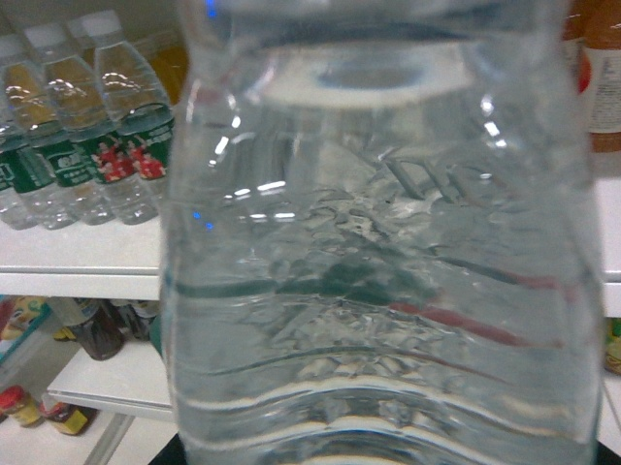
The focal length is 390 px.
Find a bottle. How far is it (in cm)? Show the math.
Location: (72, 89)
Opposite edges: (67, 133), (107, 115)
Span in pixels = √((107 − 67)² + (133 − 115)²) = 44 px
Actual span ≈ 5.0 cm
Distance from the camera = focal length × actual span / span in pixels = 390 × 5.0 / 44 = 44.3 cm
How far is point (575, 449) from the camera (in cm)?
8.2
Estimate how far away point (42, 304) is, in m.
0.754
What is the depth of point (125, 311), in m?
0.699
